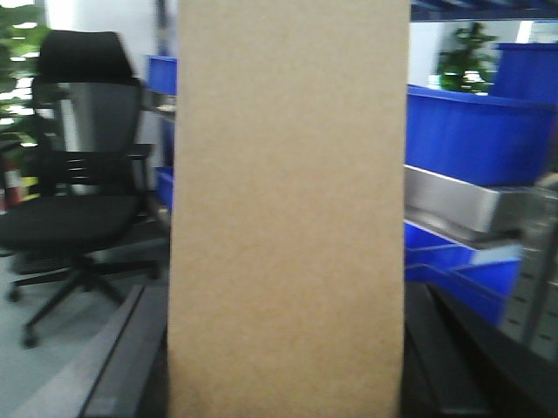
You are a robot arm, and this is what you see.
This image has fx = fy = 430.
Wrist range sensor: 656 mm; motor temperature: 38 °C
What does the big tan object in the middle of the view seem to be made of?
It seems to be made of cardboard or brown paperboard.

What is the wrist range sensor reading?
The wrist range sensor reads 656 mm.

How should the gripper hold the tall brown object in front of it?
Grip it gently by its sides so that it isn't crushed or dented.

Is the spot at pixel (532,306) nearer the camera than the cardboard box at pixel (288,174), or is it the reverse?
the cardboard box

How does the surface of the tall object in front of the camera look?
plain and faintly speckled, with no printing

